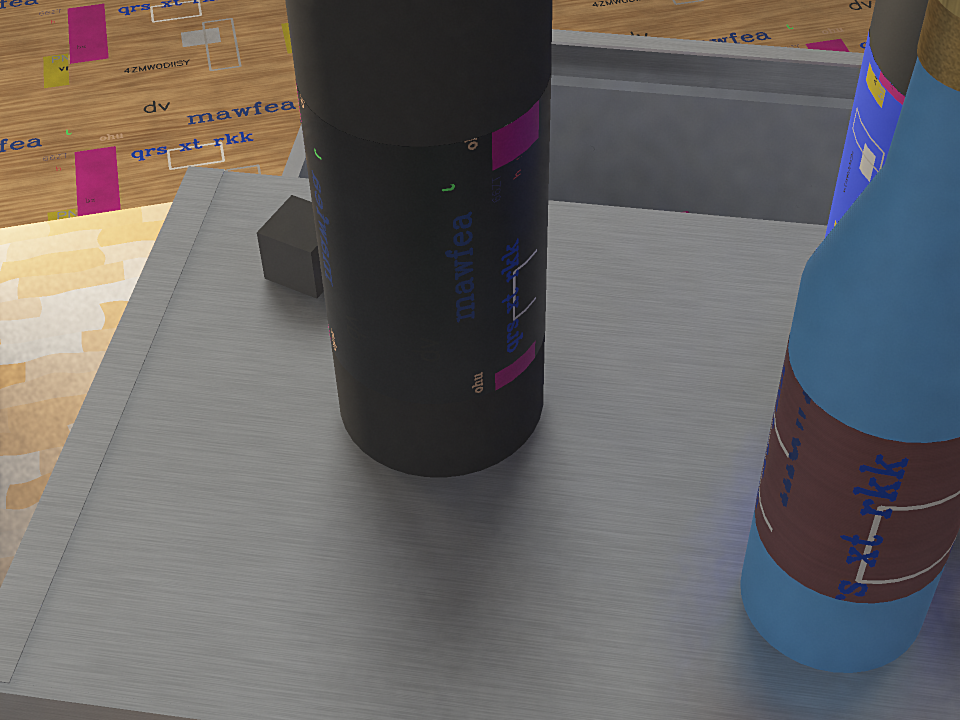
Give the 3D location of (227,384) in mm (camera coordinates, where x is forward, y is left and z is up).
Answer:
(552, 95, -9)

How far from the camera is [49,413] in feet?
3.481

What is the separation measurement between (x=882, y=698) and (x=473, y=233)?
193mm

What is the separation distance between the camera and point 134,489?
0.519 meters

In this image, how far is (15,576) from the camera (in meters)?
0.494

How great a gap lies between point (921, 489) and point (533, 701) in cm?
14.1

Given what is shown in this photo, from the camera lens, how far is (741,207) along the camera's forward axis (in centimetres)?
77.4

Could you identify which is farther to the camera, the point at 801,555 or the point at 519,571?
the point at 519,571

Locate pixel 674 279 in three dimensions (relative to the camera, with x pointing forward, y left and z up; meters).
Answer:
(0.586, -0.078, 0.032)

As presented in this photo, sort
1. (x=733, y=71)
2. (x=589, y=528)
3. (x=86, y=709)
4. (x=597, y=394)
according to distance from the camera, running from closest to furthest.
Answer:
(x=86, y=709), (x=589, y=528), (x=597, y=394), (x=733, y=71)

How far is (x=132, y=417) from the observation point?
0.541 metres

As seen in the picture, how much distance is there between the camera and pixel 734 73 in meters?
0.723

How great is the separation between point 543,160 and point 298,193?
20.4 centimetres

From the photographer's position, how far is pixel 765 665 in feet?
1.531

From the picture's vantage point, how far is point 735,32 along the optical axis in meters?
2.393

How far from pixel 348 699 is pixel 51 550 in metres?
0.120

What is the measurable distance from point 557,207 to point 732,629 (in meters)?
0.212

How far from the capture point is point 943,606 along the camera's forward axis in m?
0.480

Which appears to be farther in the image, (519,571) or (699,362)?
(699,362)

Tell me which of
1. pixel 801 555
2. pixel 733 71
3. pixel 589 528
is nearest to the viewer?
pixel 801 555

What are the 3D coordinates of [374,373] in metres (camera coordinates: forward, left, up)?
(0.488, 0.035, -0.004)
